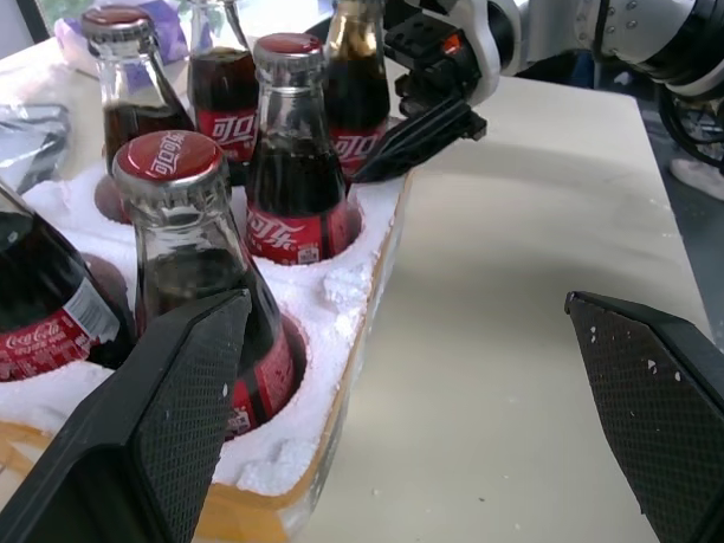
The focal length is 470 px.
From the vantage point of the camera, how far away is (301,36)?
18.8cm

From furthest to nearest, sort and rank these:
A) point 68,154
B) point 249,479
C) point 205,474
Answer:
1. point 68,154
2. point 249,479
3. point 205,474

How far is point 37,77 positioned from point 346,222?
486mm

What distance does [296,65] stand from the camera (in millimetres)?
178

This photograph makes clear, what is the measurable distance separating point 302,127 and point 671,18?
23.2 cm

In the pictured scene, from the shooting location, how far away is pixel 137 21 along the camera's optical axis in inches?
7.66

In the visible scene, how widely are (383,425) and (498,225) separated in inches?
8.19

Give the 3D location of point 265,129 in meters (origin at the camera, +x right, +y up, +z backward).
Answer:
(-0.041, 0.060, -0.196)

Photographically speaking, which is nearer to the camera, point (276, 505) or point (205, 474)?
point (205, 474)

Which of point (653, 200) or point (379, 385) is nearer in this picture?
point (379, 385)

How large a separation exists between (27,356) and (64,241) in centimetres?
4.2

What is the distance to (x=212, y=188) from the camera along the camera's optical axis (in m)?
0.123

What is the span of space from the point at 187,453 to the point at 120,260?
159 millimetres

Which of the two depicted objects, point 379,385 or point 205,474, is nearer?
point 205,474

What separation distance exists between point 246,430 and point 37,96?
49.6 cm

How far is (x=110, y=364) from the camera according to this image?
18.2 cm

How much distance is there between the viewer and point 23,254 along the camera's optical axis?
0.503 ft

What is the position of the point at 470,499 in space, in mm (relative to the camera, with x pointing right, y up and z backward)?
(53, -113, -229)

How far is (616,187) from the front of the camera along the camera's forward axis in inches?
17.65

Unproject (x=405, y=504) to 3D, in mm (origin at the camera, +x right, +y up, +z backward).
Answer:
(21, -113, -225)

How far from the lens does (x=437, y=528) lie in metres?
0.219

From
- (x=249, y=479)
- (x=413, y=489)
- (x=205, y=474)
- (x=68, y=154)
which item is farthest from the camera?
(x=68, y=154)

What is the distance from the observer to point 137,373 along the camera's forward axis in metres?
0.066
